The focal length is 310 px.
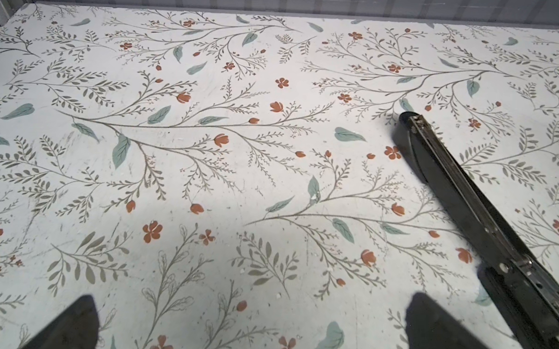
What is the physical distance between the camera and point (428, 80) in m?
0.39

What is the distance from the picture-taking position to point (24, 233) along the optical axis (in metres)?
0.24

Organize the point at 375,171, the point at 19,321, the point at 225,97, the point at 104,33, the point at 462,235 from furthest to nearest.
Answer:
the point at 104,33
the point at 225,97
the point at 375,171
the point at 462,235
the point at 19,321

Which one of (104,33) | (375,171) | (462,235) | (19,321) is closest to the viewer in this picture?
(19,321)

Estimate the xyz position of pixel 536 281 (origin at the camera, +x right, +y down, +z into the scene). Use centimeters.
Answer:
(17.0, 6.5, 23.6)

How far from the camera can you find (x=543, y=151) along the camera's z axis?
34.2cm

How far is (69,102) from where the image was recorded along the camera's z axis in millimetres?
319

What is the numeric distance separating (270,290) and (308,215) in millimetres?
66

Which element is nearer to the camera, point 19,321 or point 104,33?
point 19,321

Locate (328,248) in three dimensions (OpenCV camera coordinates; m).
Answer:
(0.037, 0.054, 0.263)

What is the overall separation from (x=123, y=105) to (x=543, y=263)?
0.41m

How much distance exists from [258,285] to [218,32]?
32.0cm

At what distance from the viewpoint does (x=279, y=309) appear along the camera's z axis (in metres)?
0.24

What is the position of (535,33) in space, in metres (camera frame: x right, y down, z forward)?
(0.368, -0.194, 0.467)

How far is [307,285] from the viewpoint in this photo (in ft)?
0.81

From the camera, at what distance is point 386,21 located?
1.501 ft

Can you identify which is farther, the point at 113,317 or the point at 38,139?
the point at 38,139

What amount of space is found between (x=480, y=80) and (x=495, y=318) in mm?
270

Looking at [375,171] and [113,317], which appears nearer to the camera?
[113,317]

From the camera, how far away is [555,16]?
51.2 cm

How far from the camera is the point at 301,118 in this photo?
0.34 meters

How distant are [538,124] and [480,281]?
209 mm

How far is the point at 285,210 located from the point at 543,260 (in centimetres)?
20.6
